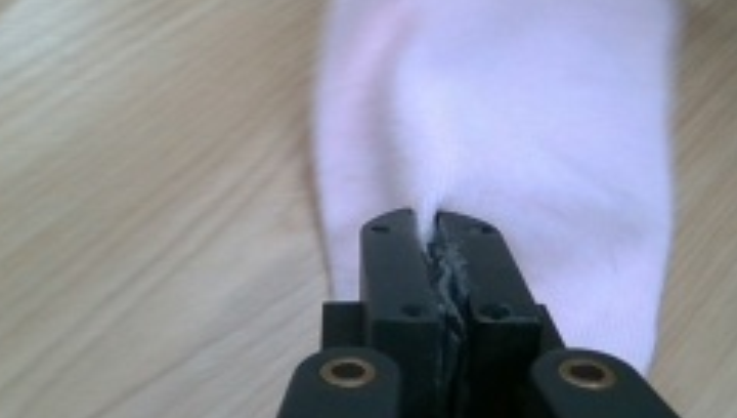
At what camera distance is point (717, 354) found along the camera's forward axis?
4.66 inches

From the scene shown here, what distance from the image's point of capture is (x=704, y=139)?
0.473 feet

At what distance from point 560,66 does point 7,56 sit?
4.47 inches

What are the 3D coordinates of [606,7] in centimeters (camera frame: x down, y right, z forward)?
(-4.6, 5.4, 15.7)

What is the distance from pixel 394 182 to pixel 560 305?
3.4 centimetres

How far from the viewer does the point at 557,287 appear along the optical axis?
10.8 cm

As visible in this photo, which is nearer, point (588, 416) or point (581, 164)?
point (588, 416)

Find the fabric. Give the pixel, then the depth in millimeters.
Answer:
(508, 75), 138 millimeters

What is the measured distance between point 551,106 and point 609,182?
0.019 m

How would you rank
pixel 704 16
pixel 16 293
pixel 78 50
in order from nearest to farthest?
pixel 16 293
pixel 78 50
pixel 704 16

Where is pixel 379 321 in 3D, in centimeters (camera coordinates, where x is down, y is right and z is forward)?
(1.3, 0.1, 7.6)

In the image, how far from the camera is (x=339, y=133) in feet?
0.425

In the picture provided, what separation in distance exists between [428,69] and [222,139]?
0.140 ft

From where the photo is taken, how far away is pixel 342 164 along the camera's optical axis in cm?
12.3

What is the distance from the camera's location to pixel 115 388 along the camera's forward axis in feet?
0.342

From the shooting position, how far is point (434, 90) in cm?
12.9

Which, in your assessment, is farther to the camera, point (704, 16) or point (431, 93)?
point (704, 16)

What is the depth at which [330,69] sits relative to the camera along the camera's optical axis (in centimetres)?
14.1
